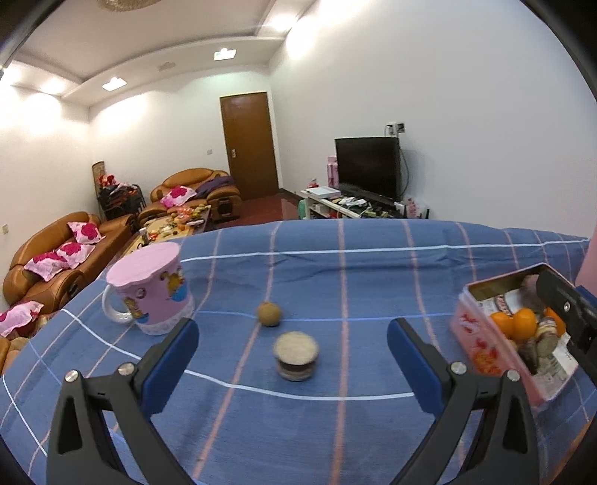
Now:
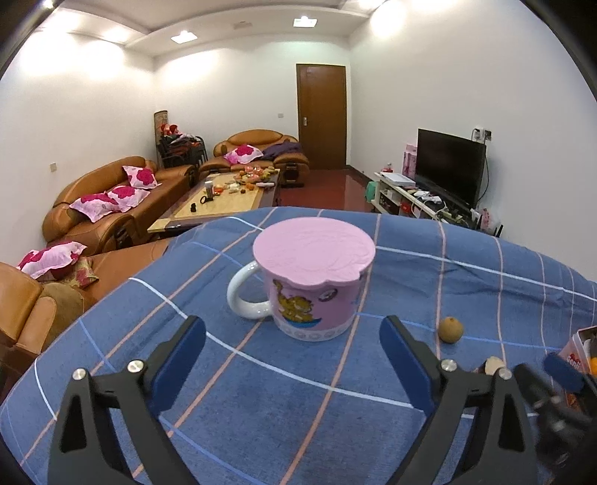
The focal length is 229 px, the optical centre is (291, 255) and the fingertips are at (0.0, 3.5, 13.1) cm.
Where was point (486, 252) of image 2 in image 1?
[318, 235]
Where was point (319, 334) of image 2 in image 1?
[157, 327]
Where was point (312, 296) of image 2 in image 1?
[131, 295]
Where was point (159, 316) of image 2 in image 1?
[69, 330]
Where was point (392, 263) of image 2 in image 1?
[231, 267]
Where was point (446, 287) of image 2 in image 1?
[277, 277]
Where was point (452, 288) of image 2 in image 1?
[283, 277]
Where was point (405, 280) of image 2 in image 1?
[239, 279]
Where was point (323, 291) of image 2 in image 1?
[135, 290]
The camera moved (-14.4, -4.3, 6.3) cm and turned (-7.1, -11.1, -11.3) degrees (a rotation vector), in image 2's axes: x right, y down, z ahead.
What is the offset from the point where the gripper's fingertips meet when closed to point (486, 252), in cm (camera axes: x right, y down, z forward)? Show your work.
Match in image 1: (318, 235)
Lens distortion: too large to triangulate
Estimated depth ≈ 21.1 cm
Right of the camera ≈ 24.5 cm
Down from the camera ≈ -0.4 cm
From the fingertips = (right, down, depth) - fingertips = (24.5, -0.4, 21.1) - (0.0, 3.5, 13.1) = (24.5, -3.9, 8.0) cm
Between the fingers? no
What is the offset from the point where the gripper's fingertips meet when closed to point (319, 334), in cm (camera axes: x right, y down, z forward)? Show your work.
Match in image 1: (157, 327)
Lens distortion: too large to triangulate
Estimated depth ≈ 19.0 cm
Right of the camera ≈ 2.4 cm
Down from the camera ≈ 6.8 cm
From the fingertips = (right, down, depth) - fingertips = (2.4, 6.8, 19.0) - (0.0, 3.5, 13.1) = (2.4, 3.3, 5.9) cm
Between the fingers? no
